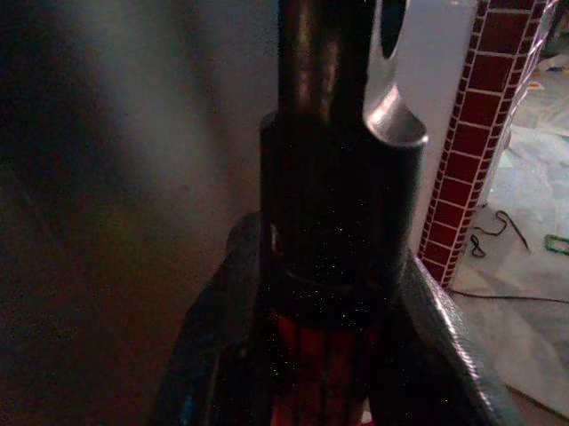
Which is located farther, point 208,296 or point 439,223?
point 439,223

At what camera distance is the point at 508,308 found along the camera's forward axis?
0.90 m

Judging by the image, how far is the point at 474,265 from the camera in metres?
1.01

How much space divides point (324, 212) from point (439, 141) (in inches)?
23.30

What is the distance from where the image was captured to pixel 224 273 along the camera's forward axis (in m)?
0.07

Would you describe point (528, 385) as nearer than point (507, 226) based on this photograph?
Yes

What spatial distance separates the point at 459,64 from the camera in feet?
1.66

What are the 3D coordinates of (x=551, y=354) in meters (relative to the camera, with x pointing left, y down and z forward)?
(-0.593, 0.316, 0.808)

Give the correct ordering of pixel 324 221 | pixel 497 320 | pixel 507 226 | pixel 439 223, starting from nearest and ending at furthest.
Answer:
pixel 324 221, pixel 439 223, pixel 497 320, pixel 507 226

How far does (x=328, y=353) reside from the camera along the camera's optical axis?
0.06m

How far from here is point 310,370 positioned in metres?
0.07

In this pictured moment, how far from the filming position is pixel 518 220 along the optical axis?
113.3cm

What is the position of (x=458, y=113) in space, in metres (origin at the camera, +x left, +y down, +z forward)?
(-0.256, -0.150, 0.538)

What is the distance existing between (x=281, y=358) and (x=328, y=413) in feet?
0.05

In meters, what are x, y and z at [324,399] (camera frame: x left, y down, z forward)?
(-0.007, 0.036, 0.069)

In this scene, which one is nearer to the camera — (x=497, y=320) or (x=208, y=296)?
(x=208, y=296)

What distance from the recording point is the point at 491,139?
1.741ft

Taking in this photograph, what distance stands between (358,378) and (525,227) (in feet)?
4.15

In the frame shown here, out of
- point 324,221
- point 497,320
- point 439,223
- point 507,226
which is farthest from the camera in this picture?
point 507,226

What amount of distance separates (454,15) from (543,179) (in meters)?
1.07

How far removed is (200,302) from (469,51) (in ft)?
1.81

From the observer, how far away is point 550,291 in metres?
0.93

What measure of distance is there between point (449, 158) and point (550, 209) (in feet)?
2.72
